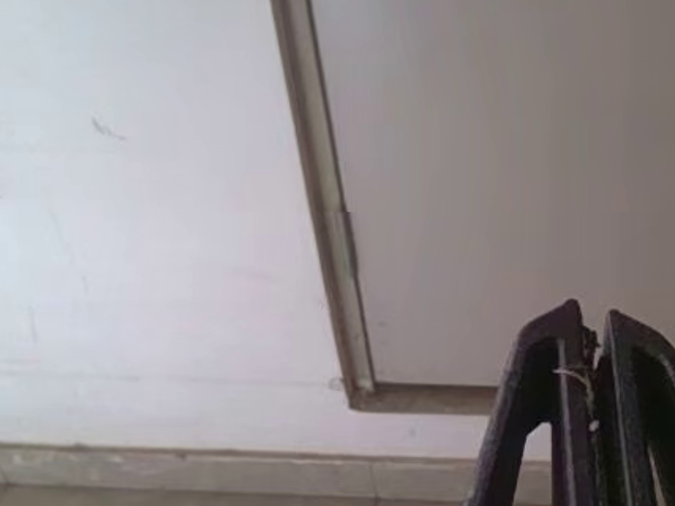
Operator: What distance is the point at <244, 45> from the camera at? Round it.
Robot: around 117 centimeters
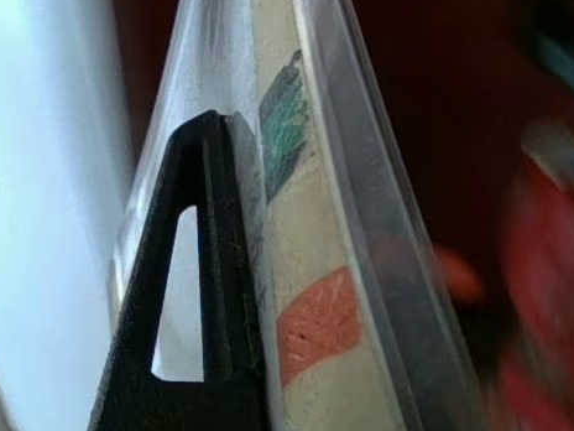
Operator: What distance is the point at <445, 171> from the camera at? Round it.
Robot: around 46 centimeters
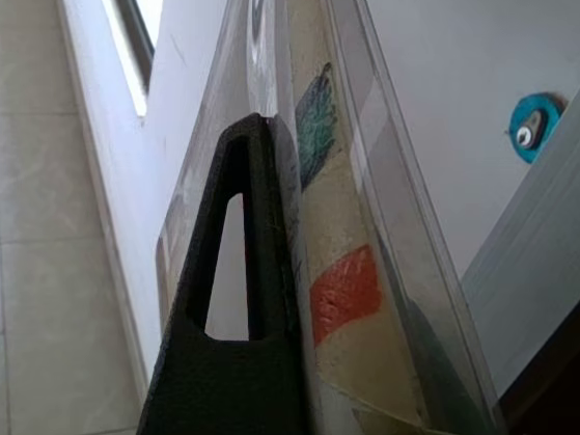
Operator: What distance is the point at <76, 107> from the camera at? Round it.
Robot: around 231 centimeters
